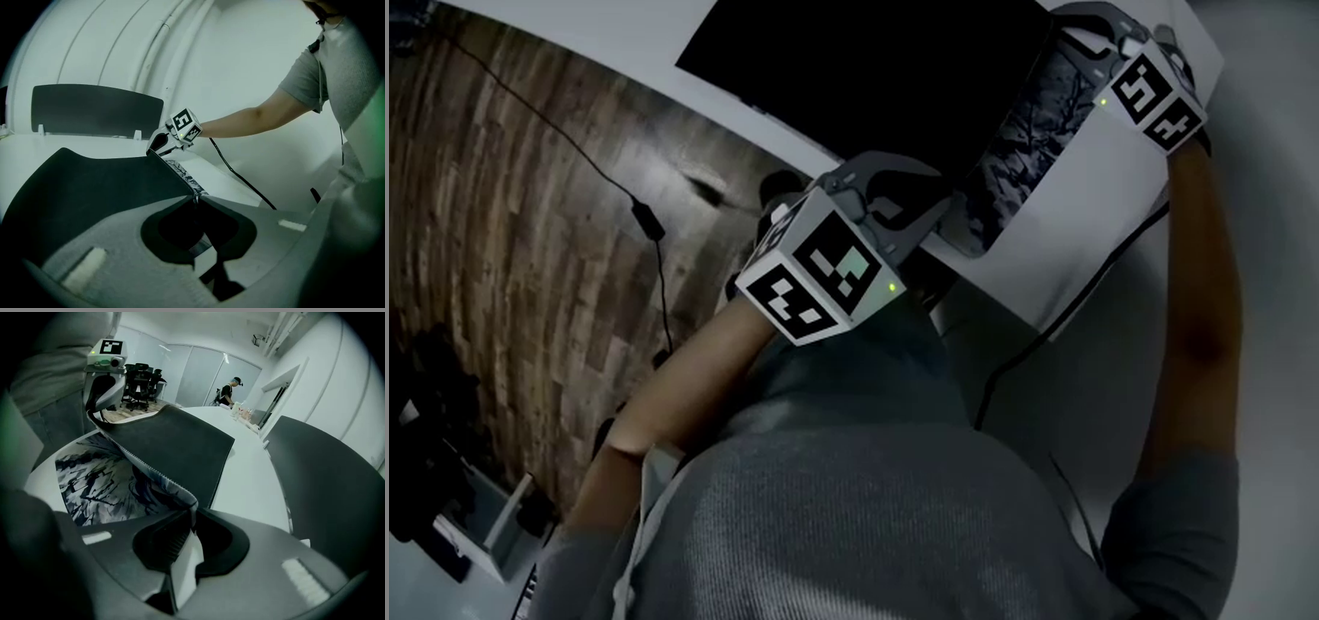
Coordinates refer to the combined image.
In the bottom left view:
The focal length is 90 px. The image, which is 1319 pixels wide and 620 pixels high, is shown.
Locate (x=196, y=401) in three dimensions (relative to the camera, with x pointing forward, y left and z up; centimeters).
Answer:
(295.1, -8.5, 224.8)

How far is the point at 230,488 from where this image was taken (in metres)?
0.174

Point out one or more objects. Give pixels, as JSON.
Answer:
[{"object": "person", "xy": [229, 390]}]

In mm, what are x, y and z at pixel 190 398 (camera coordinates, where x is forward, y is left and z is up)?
(2964, 137, 2399)

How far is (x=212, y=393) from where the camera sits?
102.56 inches

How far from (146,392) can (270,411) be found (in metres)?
2.773

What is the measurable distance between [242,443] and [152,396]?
438.2cm

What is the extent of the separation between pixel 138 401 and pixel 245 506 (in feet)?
10.313

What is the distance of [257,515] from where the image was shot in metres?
0.145

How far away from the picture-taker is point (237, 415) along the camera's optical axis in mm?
867

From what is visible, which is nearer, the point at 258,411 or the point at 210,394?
the point at 258,411

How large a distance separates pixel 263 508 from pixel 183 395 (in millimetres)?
3927

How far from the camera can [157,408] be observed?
252.3cm

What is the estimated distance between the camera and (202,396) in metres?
2.780

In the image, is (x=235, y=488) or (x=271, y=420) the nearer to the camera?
(x=235, y=488)

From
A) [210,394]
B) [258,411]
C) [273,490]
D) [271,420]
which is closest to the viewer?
[273,490]

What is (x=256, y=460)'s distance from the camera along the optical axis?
0.322 metres

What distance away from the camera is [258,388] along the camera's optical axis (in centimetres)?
193.4
